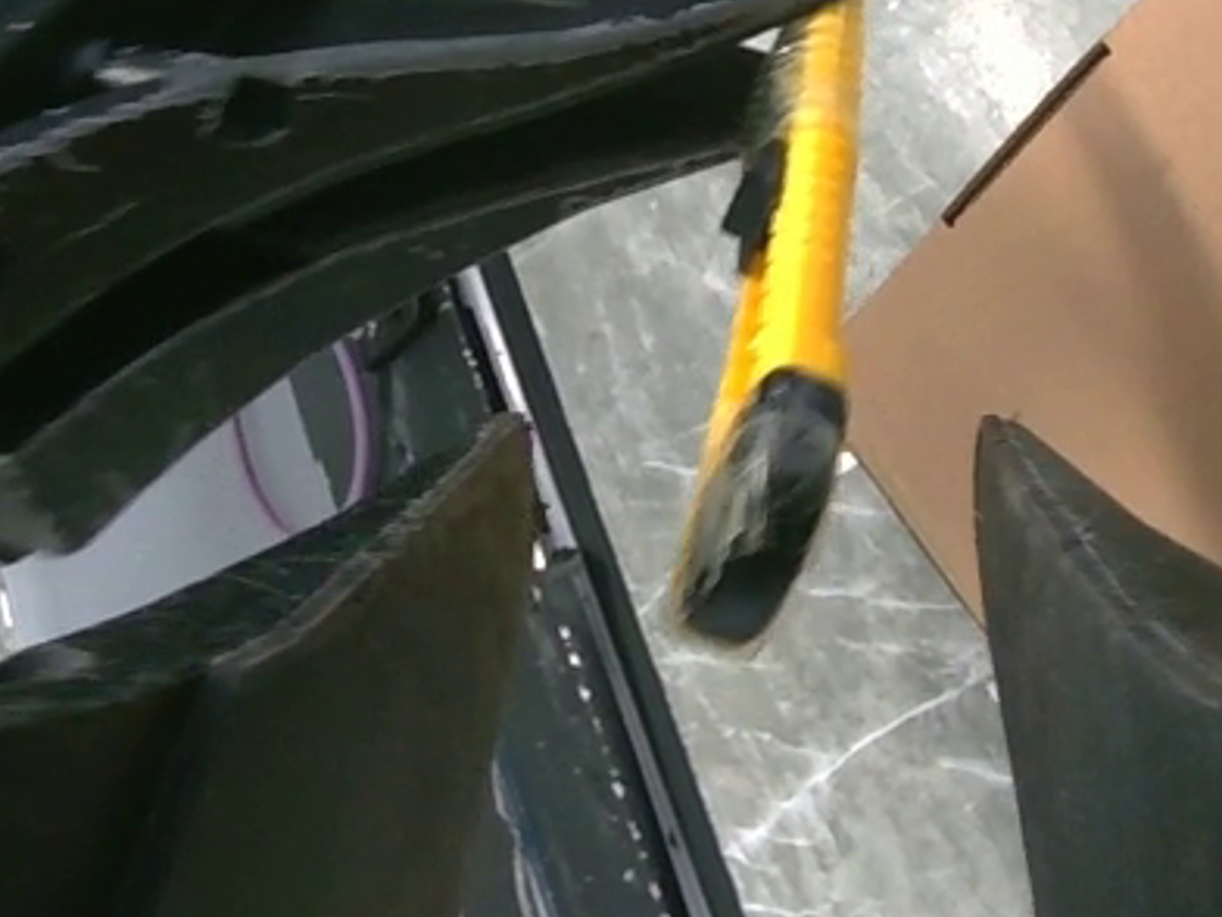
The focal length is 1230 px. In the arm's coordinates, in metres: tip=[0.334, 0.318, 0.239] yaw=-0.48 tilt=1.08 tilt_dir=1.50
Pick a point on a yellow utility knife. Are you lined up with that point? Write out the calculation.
Yellow utility knife: at (765, 481)
Where the gripper would land if it went straight down: (1195, 414)
Offset right in the image ~ 0.021 m, ignoring height (the point only appears left of the landing spot because of the viewpoint)
Offset up in the image ~ -0.001 m
Image right, in the arm's axes = (cos(yaw), sin(yaw)) = (cos(-0.48), sin(-0.48)) = (0.887, -0.462)
Image up, in the arm's axes = (-sin(yaw), cos(yaw)) = (0.462, 0.887)
Move = offset right * image right + offset up * image up = 0.021 * (0.887, -0.462) + (-0.001) * (0.462, 0.887) = (0.018, -0.011) m
Goal = tip + move = (0.334, 0.318) + (0.018, -0.011) = (0.352, 0.307) m
Distance to move = sqrt(0.018**2 + (-0.011)**2) = 0.021 m
Lined up (within 0.02 m)? 0.021 >= 0.02, so no
